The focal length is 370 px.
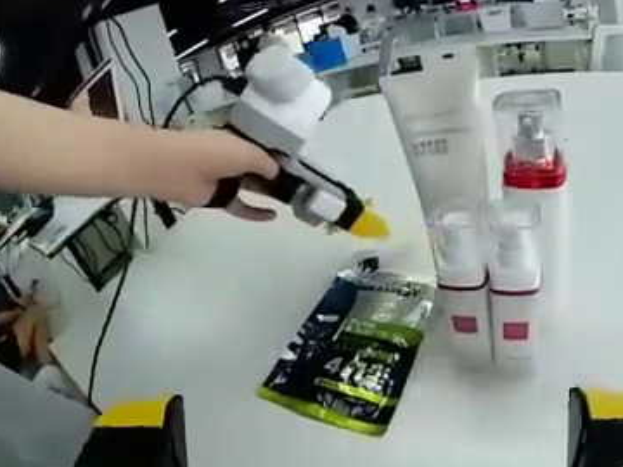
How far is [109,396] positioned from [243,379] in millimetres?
186

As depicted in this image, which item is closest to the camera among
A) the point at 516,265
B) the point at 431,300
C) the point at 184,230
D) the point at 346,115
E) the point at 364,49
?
the point at 516,265

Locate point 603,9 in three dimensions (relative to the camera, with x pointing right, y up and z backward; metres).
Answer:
(1.958, 1.635, -1.576)

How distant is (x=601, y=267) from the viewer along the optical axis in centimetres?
23.9

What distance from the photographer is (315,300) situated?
0.361 metres

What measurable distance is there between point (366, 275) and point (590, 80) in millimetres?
869

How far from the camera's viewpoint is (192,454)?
9.68 inches

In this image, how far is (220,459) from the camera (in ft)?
0.769

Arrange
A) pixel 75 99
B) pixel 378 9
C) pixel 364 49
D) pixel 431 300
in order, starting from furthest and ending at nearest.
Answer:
1. pixel 378 9
2. pixel 364 49
3. pixel 75 99
4. pixel 431 300

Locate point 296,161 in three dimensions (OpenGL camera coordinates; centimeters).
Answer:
(-1.3, 5.8, -29.2)

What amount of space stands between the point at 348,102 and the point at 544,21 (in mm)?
2286

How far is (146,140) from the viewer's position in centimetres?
25.5

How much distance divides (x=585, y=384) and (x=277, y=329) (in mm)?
269

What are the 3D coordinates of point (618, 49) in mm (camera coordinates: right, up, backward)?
(898, 580, -702)

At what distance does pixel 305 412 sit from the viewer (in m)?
0.247

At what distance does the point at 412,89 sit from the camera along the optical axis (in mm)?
198

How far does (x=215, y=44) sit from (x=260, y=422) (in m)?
5.910

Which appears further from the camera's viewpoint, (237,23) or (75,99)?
(237,23)

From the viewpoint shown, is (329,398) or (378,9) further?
(378,9)

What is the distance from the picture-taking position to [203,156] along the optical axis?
0.274 metres

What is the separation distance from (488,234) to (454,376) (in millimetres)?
116

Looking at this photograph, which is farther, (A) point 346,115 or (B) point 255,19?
(B) point 255,19

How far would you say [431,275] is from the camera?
32.5cm
